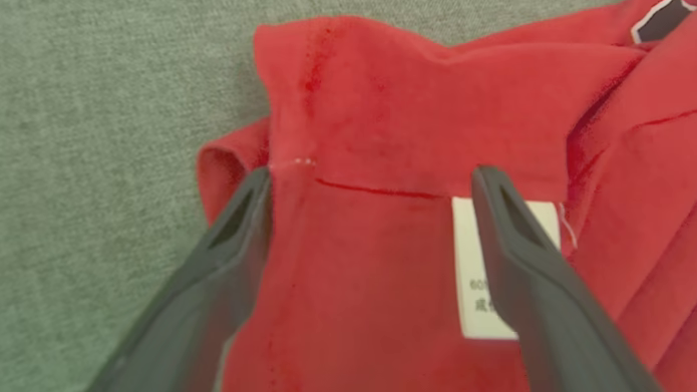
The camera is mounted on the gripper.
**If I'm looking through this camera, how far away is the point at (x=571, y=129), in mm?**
130

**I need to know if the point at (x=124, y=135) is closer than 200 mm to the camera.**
yes

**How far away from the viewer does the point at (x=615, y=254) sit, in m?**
0.126

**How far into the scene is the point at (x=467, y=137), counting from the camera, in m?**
0.121

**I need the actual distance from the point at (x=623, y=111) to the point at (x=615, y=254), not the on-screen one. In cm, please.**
4.1

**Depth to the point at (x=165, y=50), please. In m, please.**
0.124

